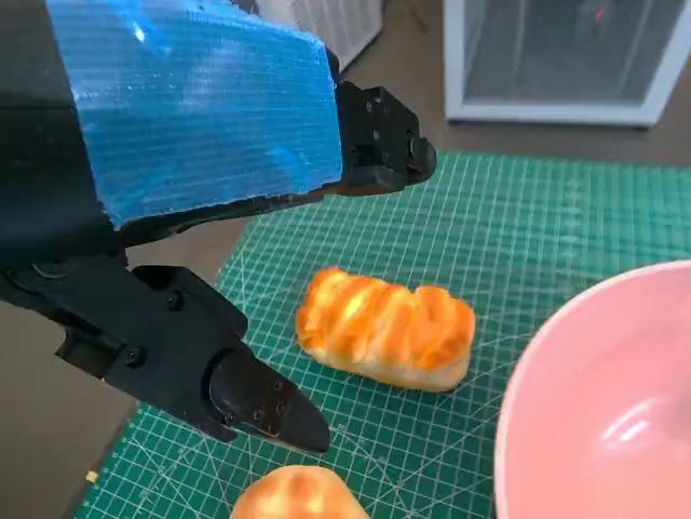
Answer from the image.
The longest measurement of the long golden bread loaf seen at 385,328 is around 108 millimetres.
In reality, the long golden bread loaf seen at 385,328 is 58 millimetres wide.
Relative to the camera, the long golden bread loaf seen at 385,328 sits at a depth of 244 millimetres.
